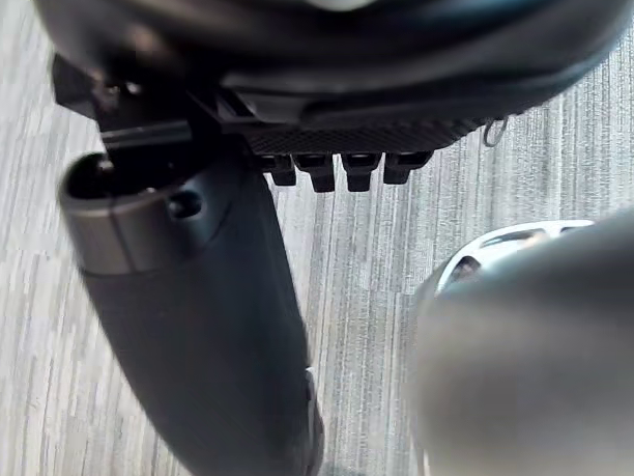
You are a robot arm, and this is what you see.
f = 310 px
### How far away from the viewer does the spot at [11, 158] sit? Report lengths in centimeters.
124.9 cm

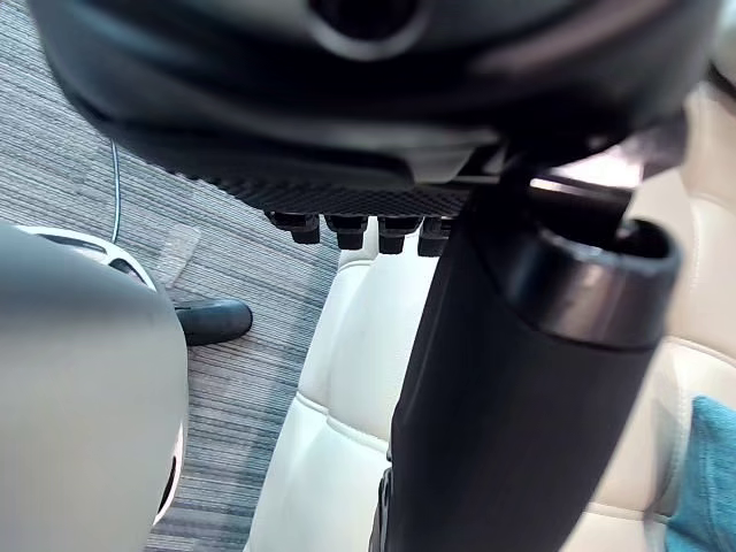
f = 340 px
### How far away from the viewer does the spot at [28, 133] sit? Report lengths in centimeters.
45.4 cm

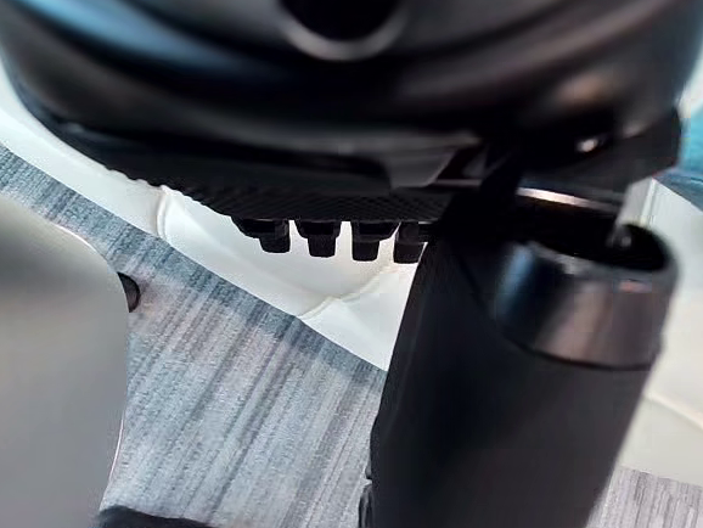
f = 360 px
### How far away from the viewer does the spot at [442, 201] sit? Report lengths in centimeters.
6.2 cm

